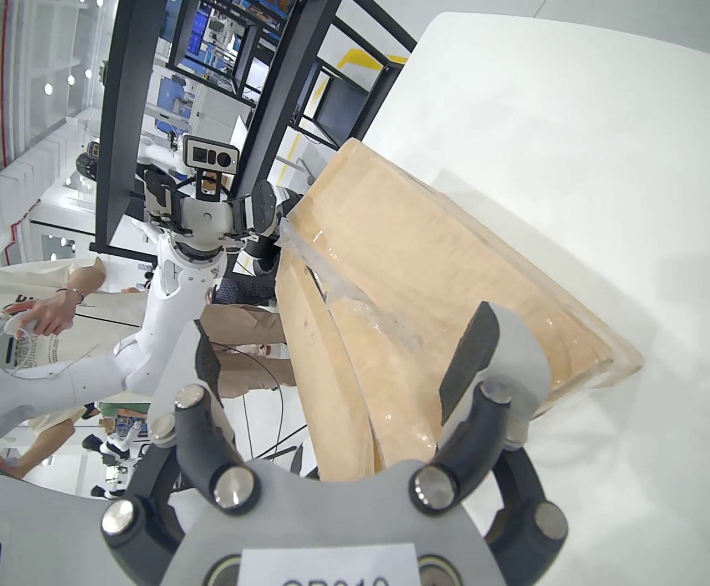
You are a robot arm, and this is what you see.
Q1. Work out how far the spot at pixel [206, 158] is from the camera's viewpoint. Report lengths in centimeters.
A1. 33.6 centimeters

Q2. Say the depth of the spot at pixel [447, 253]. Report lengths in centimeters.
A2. 17.4 centimeters

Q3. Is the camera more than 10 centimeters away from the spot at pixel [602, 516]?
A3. yes

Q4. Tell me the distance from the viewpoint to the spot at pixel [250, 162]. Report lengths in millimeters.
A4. 808 millimeters

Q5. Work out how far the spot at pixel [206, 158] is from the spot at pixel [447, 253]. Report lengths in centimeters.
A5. 33.4 centimeters

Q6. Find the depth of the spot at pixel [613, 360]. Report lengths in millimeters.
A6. 104 millimeters

